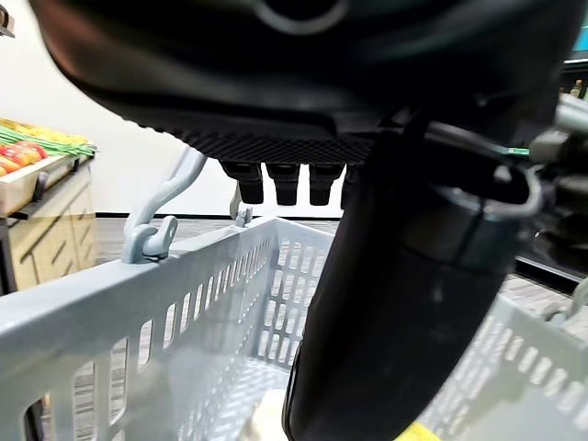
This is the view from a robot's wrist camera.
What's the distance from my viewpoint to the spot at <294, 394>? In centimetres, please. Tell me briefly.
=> About 9.7 centimeters from the camera.
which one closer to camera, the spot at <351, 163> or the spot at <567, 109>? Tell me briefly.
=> It's the spot at <351, 163>.
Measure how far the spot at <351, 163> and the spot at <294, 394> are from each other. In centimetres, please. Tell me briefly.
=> I'd say 8.0 centimeters.
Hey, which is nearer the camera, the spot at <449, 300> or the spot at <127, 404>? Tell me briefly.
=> The spot at <449, 300> is nearer.
